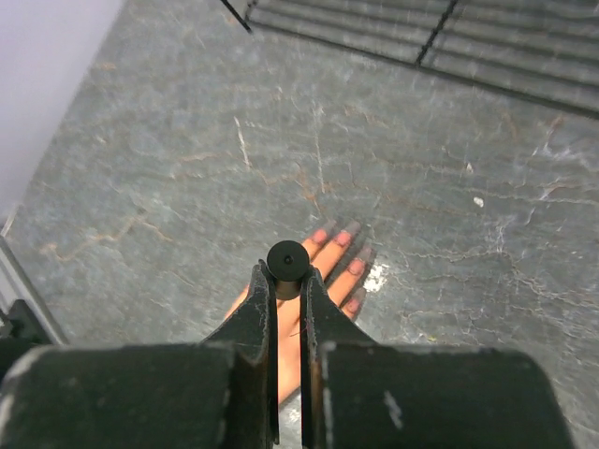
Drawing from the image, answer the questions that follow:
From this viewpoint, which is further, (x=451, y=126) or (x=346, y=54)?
(x=346, y=54)

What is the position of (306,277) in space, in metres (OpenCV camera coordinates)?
(0.003, 0.018, 0.130)

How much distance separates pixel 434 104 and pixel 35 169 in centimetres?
61.1

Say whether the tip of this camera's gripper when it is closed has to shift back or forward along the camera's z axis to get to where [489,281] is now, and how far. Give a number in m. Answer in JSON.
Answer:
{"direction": "forward", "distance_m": 0.095}

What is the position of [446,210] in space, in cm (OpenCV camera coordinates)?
(10.9, -1.1, 26.7)

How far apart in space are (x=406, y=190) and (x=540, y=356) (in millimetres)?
140

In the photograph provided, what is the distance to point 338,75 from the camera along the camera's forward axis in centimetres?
34.0

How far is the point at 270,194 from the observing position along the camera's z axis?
346mm

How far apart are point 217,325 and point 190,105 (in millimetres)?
259

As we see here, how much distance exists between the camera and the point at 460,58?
284mm

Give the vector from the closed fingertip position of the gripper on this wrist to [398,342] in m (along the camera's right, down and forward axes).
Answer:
(0.074, 0.064, 0.114)

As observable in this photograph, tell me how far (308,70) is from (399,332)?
0.840ft

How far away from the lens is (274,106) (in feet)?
1.210

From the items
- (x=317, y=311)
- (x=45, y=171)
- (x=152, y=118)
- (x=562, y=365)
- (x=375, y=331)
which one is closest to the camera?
(x=317, y=311)

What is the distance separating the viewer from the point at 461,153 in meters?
0.271

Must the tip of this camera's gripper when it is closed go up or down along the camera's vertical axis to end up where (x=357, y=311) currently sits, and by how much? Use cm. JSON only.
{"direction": "down", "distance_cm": 4.5}

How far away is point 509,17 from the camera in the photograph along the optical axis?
0.893 ft

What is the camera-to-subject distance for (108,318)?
0.418 meters

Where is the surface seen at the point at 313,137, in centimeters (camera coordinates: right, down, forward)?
(1.4, -8.1, 33.8)

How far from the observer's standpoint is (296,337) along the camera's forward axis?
275 millimetres

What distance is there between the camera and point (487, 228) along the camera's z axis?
251 millimetres

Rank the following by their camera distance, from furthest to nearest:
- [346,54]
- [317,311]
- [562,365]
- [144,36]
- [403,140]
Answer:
[144,36] → [346,54] → [403,140] → [562,365] → [317,311]

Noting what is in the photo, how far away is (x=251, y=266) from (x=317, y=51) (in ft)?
0.716

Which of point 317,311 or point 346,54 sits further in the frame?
point 346,54

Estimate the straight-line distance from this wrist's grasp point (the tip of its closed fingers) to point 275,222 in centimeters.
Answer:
19.0

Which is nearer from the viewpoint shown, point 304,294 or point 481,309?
point 304,294
